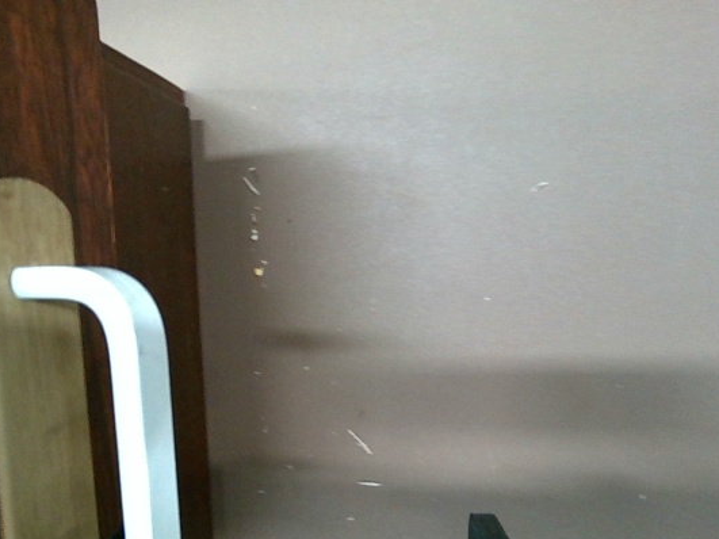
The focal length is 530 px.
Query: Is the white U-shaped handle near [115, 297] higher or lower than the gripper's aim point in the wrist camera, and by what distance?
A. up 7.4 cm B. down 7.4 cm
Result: A.
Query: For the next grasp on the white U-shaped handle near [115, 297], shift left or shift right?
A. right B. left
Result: B.
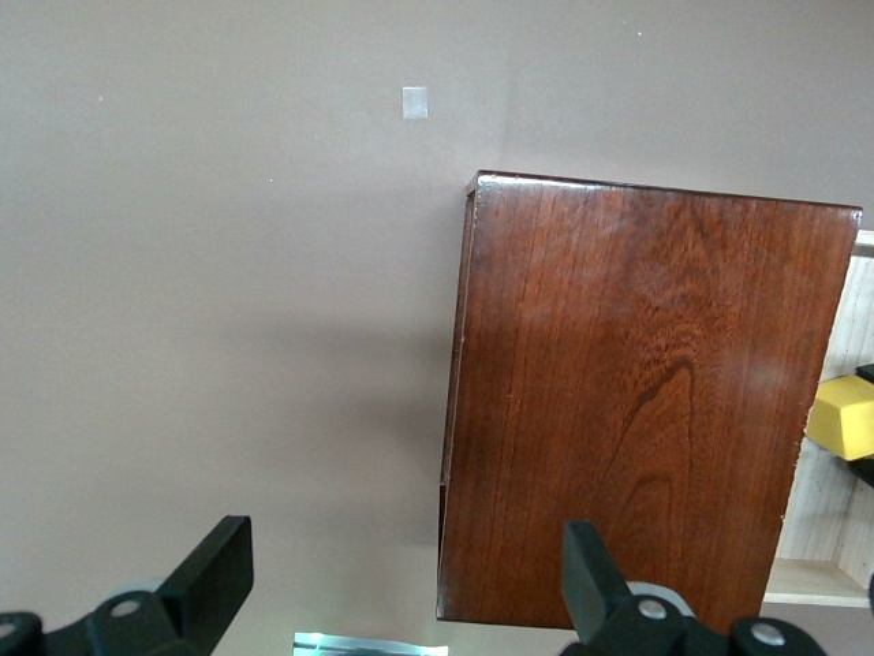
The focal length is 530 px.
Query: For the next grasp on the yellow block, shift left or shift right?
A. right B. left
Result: A.
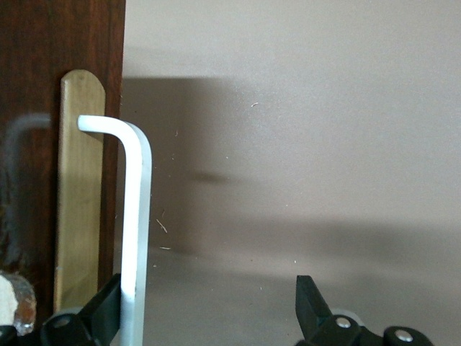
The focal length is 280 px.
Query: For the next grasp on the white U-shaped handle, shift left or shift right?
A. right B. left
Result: B.
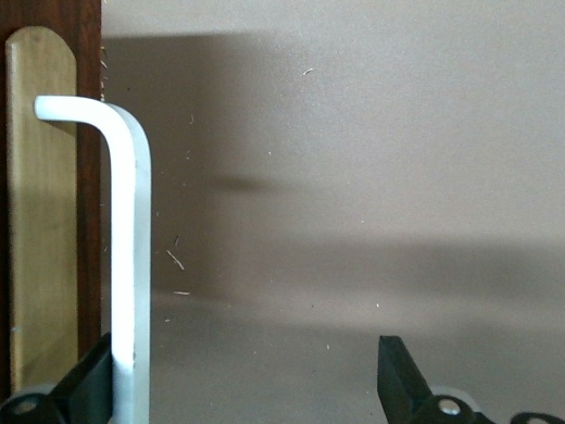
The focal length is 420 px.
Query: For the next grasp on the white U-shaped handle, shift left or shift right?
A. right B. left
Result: B.
